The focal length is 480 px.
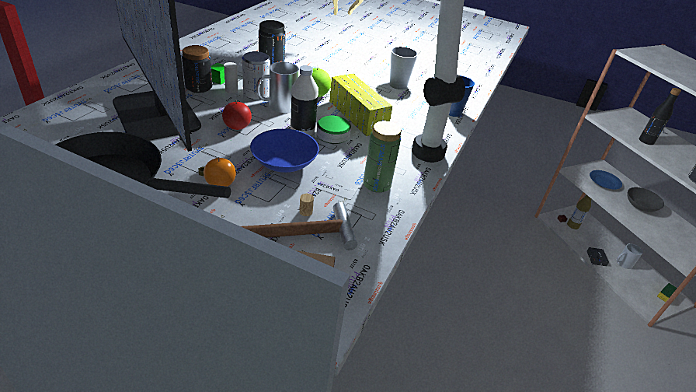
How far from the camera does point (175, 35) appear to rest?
2.693 ft

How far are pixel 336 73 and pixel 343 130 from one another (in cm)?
38.8

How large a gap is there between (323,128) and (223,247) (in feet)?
2.143

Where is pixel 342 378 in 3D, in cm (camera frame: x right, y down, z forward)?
(-1.7, 63.1, 167.5)

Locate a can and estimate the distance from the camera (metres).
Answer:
(253, 72), 1.270 metres

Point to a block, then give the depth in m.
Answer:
[217,73], 1.351 m

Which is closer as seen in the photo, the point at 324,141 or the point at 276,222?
the point at 276,222

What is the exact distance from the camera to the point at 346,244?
90.9 centimetres

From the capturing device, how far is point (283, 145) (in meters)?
1.147

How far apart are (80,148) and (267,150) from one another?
397 millimetres

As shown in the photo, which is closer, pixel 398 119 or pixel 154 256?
pixel 154 256

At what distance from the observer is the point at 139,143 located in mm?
1056

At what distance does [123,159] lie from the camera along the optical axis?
1.056 m

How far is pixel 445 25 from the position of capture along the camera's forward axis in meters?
1.016

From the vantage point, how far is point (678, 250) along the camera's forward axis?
1.918m

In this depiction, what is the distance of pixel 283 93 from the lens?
49.22 inches

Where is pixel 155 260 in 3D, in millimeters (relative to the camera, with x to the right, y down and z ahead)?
(-263, 88, 662)

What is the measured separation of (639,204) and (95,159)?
80.88 inches

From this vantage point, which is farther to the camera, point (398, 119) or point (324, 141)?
point (398, 119)

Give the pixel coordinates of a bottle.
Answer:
[304,102]

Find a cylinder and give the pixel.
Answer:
(306, 204)
